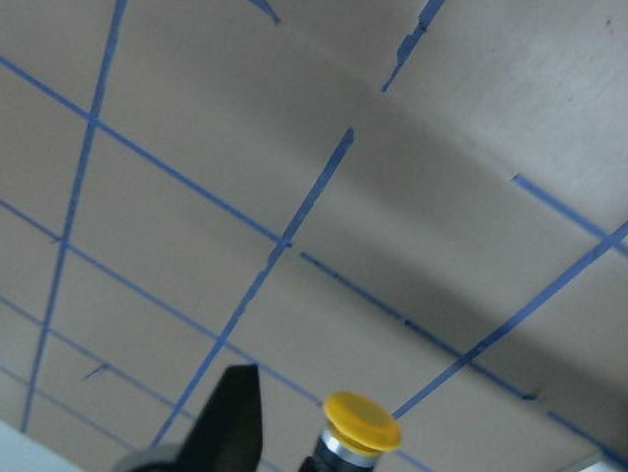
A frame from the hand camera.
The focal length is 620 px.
To line the gripper up with the yellow cap located at (x=364, y=426), it needs to move 1.3 inches to the left.
The distance between the camera and the yellow cap located at (x=364, y=426) comes out to 14.9 inches.
